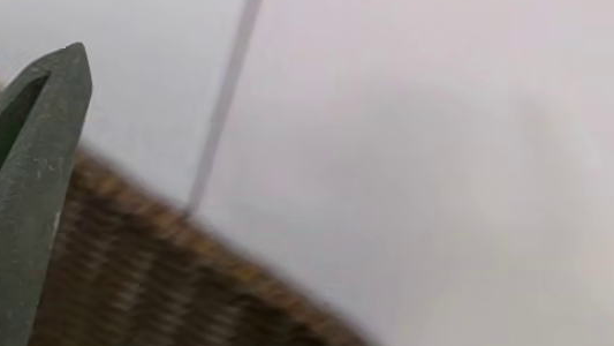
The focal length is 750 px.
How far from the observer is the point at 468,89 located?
0.258 m

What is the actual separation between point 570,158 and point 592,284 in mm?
44

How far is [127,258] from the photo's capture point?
33.2 centimetres

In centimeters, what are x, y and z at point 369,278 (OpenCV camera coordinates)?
(2.4, 4.1, 30.2)

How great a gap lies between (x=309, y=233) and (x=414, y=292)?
0.048 meters

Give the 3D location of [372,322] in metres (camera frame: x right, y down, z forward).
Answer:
(0.026, 0.059, 0.308)

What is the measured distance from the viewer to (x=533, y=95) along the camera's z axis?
0.248 metres

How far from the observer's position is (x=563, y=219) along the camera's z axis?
256 mm

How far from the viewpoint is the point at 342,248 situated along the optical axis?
0.303 m

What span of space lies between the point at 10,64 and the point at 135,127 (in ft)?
0.266

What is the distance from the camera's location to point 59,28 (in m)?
0.343

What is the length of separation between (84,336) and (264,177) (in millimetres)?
123

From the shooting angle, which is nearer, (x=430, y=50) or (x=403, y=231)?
(x=430, y=50)

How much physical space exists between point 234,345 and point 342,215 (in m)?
0.073

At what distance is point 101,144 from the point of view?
1.157 ft

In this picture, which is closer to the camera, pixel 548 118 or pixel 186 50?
pixel 548 118

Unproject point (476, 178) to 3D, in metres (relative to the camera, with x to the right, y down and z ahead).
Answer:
(0.059, 0.001, 0.267)

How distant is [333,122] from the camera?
0.945 ft

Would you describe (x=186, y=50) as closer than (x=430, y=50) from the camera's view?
No

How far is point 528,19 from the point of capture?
0.791ft

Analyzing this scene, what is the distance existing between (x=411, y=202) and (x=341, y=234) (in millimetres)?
35
